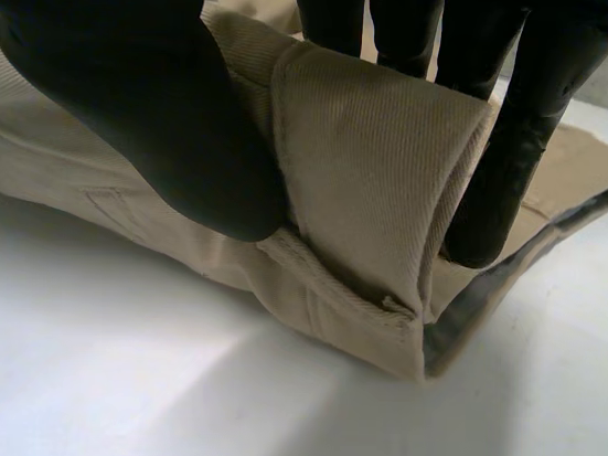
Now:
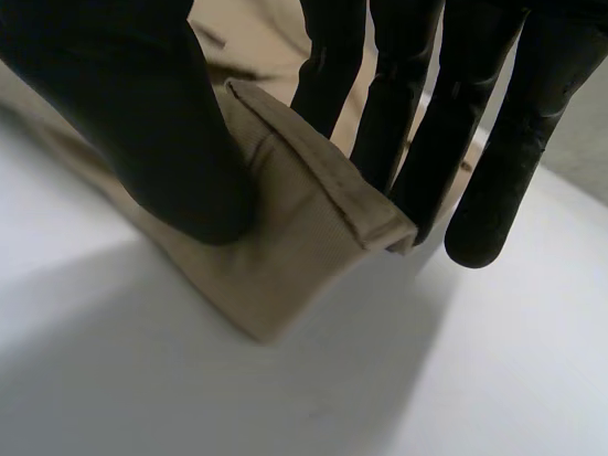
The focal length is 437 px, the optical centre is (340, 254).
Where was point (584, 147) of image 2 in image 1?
out of view
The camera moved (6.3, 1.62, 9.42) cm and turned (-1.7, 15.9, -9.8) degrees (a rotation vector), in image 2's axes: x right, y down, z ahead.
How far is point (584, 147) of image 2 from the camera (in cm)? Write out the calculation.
Same point in image 1: out of view, so can't triangulate
Depth by eye ≈ 54.3 cm
